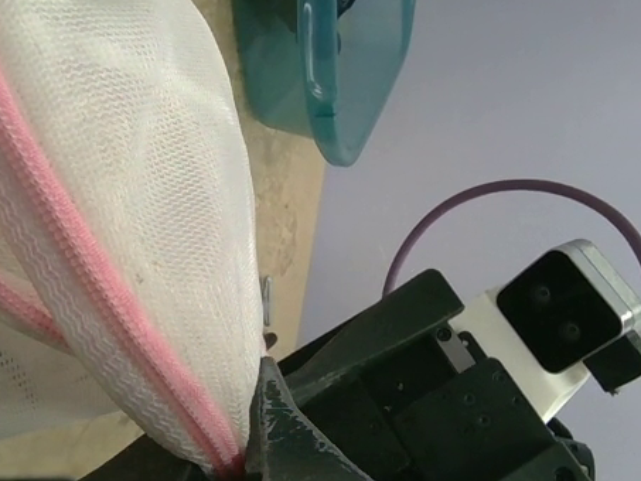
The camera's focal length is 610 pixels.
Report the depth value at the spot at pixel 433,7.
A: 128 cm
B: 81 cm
B
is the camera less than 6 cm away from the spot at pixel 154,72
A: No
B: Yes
A
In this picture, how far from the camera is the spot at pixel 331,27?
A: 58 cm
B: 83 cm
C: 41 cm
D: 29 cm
C
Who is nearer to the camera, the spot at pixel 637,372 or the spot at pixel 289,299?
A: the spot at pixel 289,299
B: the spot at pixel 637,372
B
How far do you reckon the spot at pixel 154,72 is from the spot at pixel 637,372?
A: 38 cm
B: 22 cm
B
